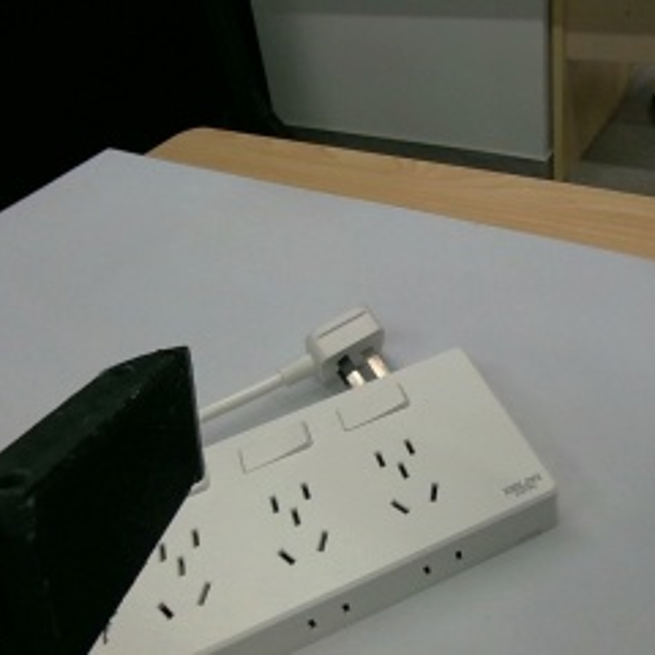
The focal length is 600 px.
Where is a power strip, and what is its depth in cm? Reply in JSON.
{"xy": [386, 484], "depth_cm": 22.7}
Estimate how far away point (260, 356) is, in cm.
32.7
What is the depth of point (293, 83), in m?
1.716
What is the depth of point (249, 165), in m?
0.551
